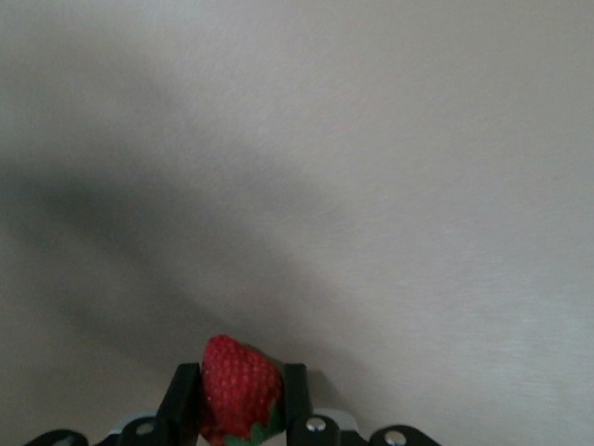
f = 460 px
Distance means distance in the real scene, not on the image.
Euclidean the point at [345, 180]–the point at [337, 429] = 0.088 metres
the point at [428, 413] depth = 0.165 metres
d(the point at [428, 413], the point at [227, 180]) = 0.112 metres
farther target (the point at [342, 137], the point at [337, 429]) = the point at [342, 137]
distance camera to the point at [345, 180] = 0.172 metres
